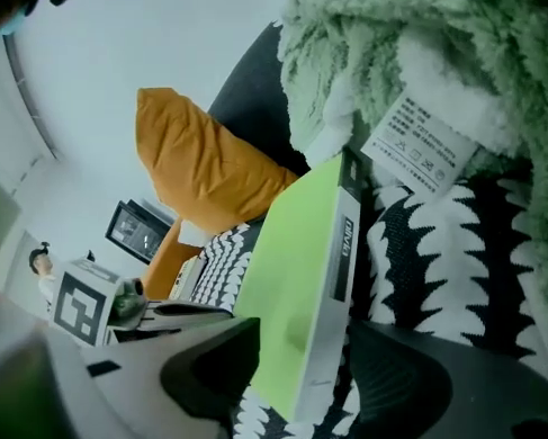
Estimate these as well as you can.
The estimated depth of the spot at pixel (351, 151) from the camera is 16.3 cm.
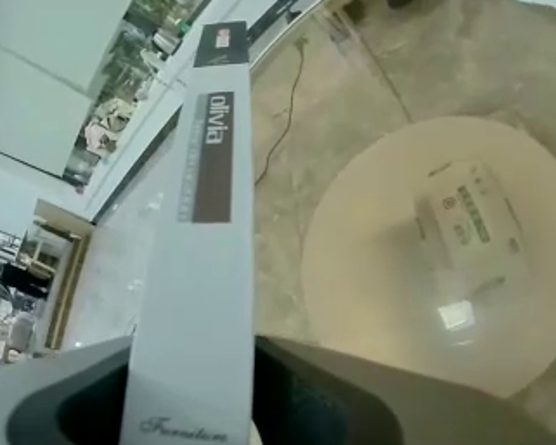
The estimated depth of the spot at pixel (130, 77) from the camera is 185.5 cm.
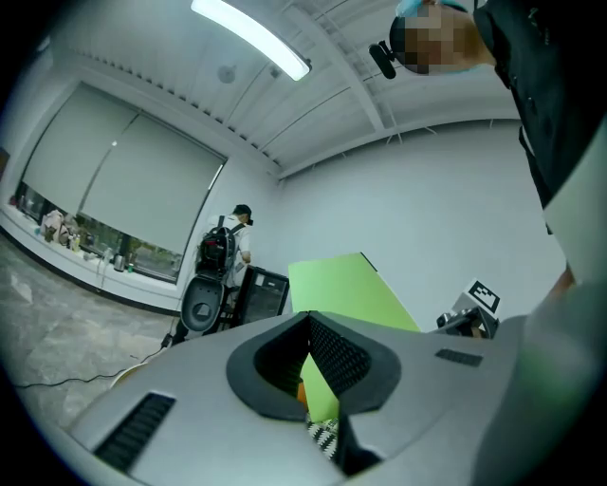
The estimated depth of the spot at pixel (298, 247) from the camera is 173.5 cm.
